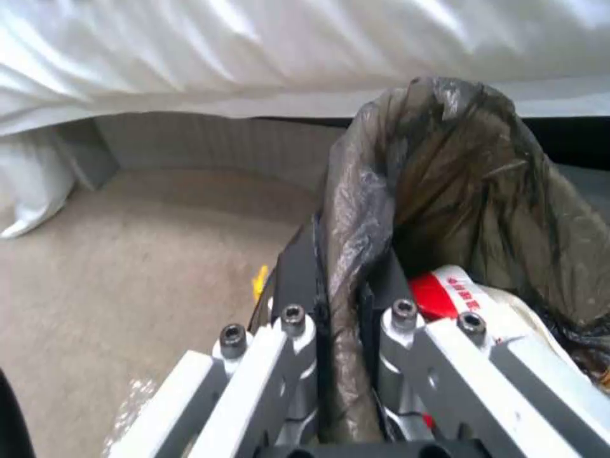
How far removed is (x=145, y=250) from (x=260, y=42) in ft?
1.547

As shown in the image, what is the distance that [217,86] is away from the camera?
19.09 inches

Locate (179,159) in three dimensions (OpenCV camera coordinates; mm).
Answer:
(-346, -147, 856)

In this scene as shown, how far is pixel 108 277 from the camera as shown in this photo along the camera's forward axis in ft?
2.222

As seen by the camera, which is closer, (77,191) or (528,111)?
(528,111)

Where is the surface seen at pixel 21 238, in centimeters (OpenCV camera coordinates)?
(-68.4, 1.6, 74.2)

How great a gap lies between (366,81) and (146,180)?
654mm

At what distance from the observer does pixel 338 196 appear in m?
0.127

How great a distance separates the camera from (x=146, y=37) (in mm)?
430

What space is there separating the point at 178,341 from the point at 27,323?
1.047 feet

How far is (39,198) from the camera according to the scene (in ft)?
2.380

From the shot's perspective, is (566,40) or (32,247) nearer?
(566,40)

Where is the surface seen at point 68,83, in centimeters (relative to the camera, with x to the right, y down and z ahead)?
(-39.7, -18.4, 51.6)

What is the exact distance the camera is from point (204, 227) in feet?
2.512

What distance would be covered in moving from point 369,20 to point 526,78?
0.671 ft

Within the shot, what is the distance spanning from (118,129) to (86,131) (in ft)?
0.231

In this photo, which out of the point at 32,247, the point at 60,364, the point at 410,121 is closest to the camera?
the point at 410,121

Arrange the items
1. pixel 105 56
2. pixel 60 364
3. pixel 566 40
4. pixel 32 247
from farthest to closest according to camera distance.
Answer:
pixel 32 247 → pixel 60 364 → pixel 105 56 → pixel 566 40

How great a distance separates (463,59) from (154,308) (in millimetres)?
635

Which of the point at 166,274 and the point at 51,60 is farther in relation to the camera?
the point at 166,274

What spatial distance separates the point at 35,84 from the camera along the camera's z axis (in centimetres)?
52.5

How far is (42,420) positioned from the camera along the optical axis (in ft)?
1.709

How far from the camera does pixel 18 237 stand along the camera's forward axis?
74.6 centimetres
